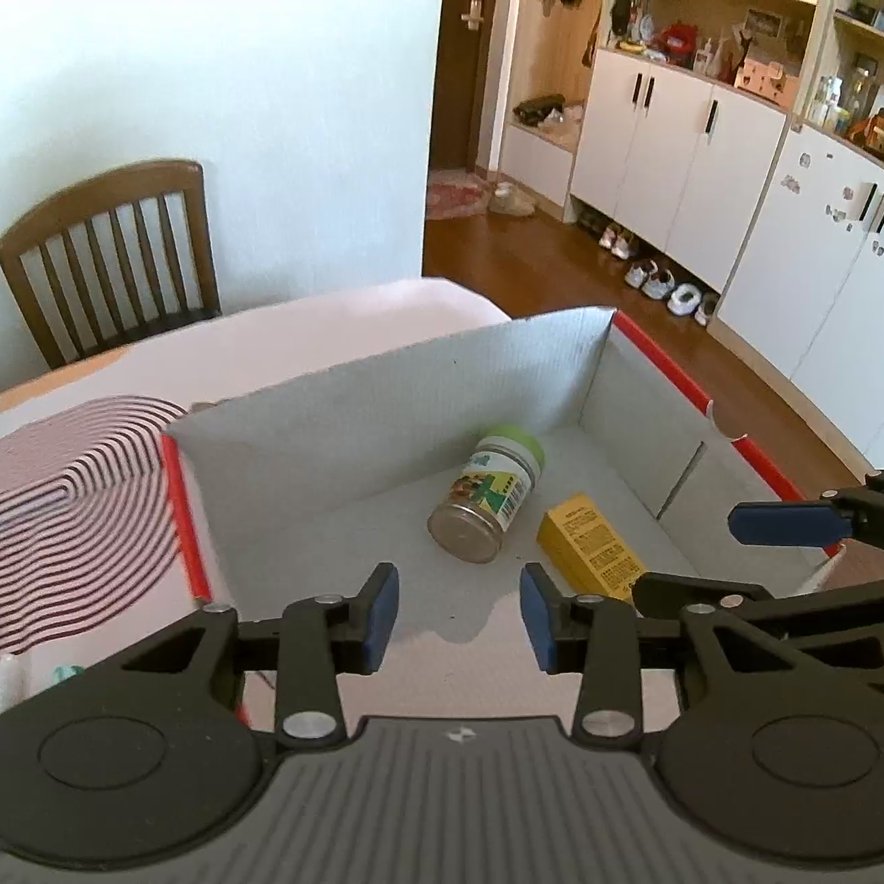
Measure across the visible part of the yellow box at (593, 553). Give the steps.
Real size: about 4.1 cm
Edge pixels: (564, 576), (617, 534)
Size in pixels = sqrt((617 - 564)^2 + (576 - 534)^2) = 68 px
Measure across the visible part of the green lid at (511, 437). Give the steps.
Real size: about 3.7 cm
Edge pixels: (494, 427), (544, 456)
Size in pixels = sqrt((544 - 494)^2 + (456 - 427)^2) = 58 px
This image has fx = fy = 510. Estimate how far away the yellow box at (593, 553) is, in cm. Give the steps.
Distance = focal length * real size / size in pixels = 510 * 4.1 / 68 = 30.8 cm
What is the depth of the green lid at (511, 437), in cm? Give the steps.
Distance = focal length * real size / size in pixels = 510 * 3.7 / 58 = 32.5 cm
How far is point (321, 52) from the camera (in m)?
0.768
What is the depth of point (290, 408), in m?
0.252
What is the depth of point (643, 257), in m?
2.149
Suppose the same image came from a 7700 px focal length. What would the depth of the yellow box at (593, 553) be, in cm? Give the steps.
Distance = focal length * real size / size in pixels = 7700 * 4.1 / 68 = 464.3 cm
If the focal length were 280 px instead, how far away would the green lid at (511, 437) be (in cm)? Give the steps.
Distance = focal length * real size / size in pixels = 280 * 3.7 / 58 = 17.9 cm
